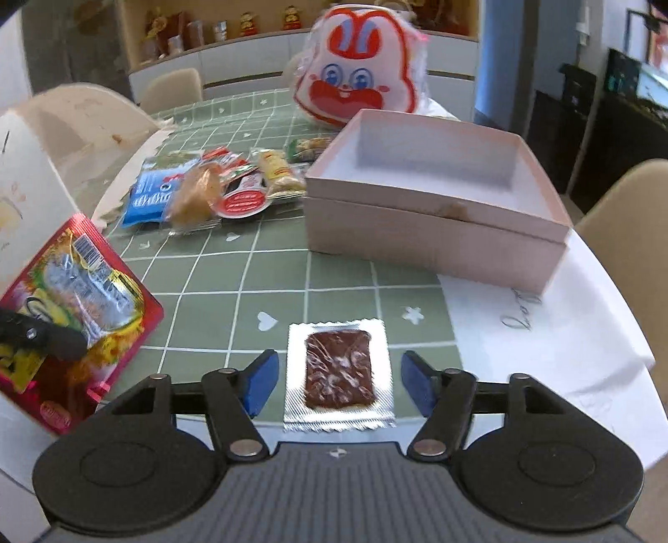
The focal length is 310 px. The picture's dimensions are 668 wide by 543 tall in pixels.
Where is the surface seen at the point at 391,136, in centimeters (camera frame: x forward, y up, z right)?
(34.3, 17.5, 6.4)

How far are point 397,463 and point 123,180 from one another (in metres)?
0.52

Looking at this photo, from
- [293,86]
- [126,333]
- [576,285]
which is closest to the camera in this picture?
[126,333]

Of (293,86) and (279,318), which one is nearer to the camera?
(279,318)

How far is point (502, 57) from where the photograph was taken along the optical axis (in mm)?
2199

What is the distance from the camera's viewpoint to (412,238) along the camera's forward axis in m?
0.22

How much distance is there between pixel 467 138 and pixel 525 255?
196 mm

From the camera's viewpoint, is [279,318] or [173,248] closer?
[279,318]

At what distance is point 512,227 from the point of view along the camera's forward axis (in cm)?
18.7

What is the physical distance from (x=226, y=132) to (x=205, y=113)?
18.2cm

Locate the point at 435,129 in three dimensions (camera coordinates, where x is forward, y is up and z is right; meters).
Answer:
(0.325, 0.180, 0.116)

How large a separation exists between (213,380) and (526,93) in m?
3.34

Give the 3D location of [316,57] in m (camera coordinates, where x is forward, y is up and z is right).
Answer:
(0.391, 0.348, -0.034)

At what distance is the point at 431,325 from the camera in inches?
7.87

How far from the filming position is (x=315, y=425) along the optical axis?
15.7 cm

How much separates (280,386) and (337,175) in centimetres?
19.7

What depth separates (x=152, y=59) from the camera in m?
1.07

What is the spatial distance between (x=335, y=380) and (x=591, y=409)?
17.4cm

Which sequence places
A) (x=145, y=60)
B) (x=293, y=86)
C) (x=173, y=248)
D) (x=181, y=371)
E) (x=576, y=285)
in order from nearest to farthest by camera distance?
(x=181, y=371) < (x=576, y=285) < (x=173, y=248) < (x=293, y=86) < (x=145, y=60)

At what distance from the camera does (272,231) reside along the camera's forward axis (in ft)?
0.91

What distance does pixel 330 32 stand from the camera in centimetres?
35.7

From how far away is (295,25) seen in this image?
1129mm

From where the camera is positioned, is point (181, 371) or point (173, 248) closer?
point (181, 371)
